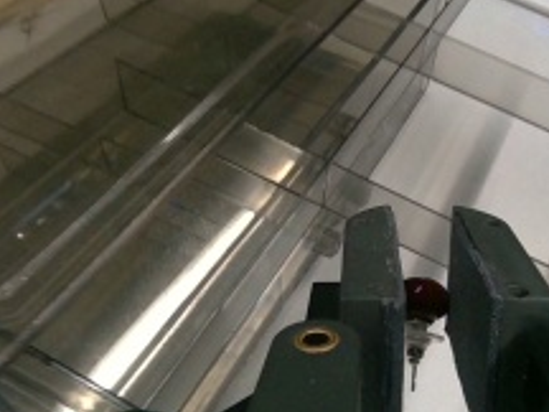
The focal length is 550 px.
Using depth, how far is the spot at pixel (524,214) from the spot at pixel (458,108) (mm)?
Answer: 76 mm
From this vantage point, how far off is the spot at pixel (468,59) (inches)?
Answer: 7.2 in
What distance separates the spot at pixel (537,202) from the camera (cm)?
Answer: 24.3 cm
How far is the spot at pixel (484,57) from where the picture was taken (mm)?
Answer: 179 mm
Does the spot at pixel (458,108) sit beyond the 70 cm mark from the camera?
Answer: nope
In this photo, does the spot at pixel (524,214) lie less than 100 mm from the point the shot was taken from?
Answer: nope
